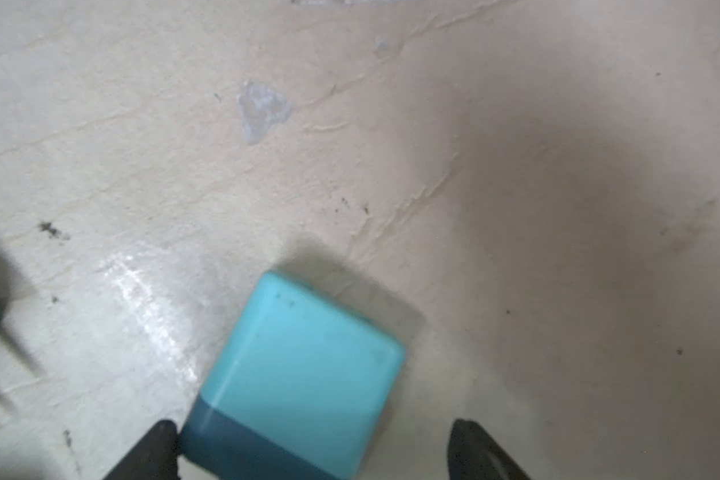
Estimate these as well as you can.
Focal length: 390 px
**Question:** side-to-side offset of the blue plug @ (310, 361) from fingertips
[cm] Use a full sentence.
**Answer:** In the left-right direction, the blue plug is displaced from the claw by 0.2 cm left.

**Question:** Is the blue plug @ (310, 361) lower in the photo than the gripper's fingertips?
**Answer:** No.

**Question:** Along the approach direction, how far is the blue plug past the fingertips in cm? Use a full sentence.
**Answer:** The forward offset of the blue plug from the gripper's fingertips along the gripper's axis is 0.7 cm.

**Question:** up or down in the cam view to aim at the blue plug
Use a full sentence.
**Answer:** Judging by the wrist camera, the tool tip reaches alignment with the blue plug by moving up.

